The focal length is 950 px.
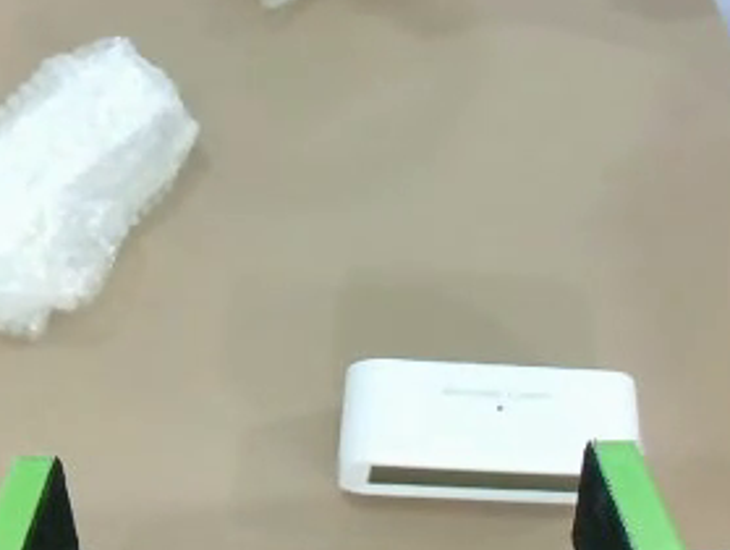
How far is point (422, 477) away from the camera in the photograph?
432 mm

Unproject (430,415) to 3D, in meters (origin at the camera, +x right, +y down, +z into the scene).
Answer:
(0.029, 0.061, 0.412)

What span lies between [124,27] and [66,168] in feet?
0.545

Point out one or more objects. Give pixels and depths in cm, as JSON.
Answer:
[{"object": "bare white clock", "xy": [487, 428], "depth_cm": 41.0}]

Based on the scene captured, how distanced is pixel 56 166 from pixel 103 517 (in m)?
0.176

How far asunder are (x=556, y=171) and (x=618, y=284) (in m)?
0.076

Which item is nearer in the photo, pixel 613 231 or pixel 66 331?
pixel 66 331

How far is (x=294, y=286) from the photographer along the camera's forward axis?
51.0cm

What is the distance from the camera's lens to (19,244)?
16.81 inches

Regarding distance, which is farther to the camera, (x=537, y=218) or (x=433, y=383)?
(x=537, y=218)

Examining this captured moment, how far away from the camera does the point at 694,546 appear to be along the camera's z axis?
46.3 cm

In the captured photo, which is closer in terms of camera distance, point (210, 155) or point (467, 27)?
point (210, 155)

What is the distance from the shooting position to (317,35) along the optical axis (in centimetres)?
57.5

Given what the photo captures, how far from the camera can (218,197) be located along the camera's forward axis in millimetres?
528

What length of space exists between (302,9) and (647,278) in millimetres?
268

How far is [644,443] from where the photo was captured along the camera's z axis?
1.587 feet

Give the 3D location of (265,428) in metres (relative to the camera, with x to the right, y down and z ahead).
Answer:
(-0.050, 0.078, 0.479)

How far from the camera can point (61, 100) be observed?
0.458 meters
